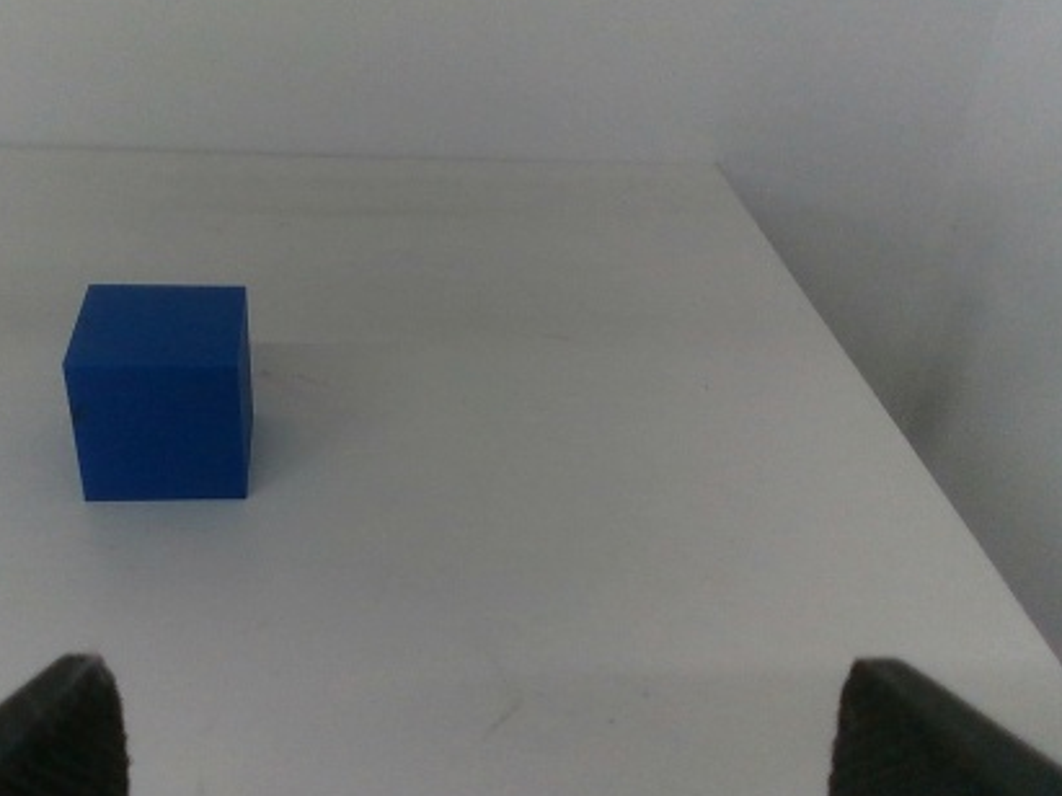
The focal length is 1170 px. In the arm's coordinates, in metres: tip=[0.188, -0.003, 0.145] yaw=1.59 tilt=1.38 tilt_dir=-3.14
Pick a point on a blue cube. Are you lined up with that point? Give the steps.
Blue cube: pixel (156, 391)
Where the gripper would land if lowered vertically: below the picture
Error right in the picture ≈ -0.085 m
Error up in the picture ≈ 0.226 m
Picture right, in the arm's axes = (cos(yaw), sin(yaw)) = (cos(1.59), sin(1.59)) = (-0.019, 1.000)
Picture up, in the arm's axes = (-sin(yaw), cos(yaw)) = (-1.000, -0.019)
Move = error right * picture right + error up * picture up = -0.085 * (-0.019, 1.000) + 0.226 * (-1.000, -0.019) = (-0.224, -0.089) m
Target = tip + move = (0.188, -0.003) + (-0.224, -0.089) = (-0.036, -0.092) m
Length of the move = sqrt((-0.224)^2 + (-0.089)^2) = 0.241 m
Lined up (within 0.02 m)? 0.241 >= 0.02, so no
